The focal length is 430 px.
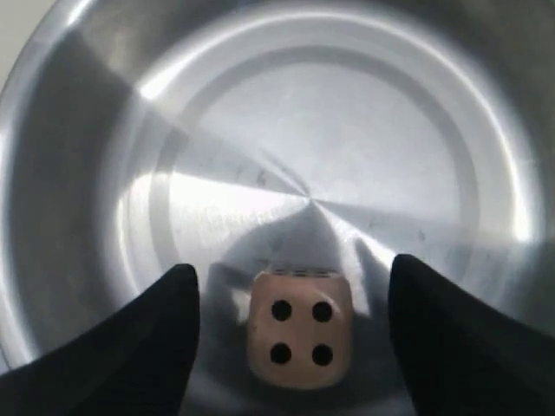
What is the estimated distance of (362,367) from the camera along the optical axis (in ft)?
0.475

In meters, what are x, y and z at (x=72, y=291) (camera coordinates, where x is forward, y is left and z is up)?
(0.133, 0.063, -0.031)

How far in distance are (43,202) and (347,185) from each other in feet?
0.322

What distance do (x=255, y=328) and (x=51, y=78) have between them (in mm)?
93

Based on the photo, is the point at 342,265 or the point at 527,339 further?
the point at 342,265

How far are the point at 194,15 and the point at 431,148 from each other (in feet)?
0.314

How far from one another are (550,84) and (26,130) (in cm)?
15.2

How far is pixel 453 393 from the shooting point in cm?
8.1

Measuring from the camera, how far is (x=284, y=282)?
123 millimetres

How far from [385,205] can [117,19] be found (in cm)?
10.7

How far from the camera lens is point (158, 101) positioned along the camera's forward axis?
0.519ft

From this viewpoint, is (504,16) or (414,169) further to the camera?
(414,169)

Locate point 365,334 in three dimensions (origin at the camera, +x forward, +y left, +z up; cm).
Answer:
(14.6, -3.0, -4.9)

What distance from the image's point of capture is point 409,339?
0.341ft

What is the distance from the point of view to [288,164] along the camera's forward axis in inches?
6.16

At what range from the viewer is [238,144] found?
0.158m

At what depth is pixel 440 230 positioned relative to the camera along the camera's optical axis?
0.489 ft

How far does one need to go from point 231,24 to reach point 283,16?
0.063ft

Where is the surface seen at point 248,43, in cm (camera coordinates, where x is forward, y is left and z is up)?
(16.0, 1.1, 5.5)

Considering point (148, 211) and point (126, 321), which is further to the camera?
point (148, 211)

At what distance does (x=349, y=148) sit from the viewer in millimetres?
156

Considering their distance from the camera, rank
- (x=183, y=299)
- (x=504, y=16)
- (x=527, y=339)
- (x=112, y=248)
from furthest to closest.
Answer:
(x=112, y=248), (x=504, y=16), (x=183, y=299), (x=527, y=339)

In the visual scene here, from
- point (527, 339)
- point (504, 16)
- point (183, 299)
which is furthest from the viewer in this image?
point (504, 16)
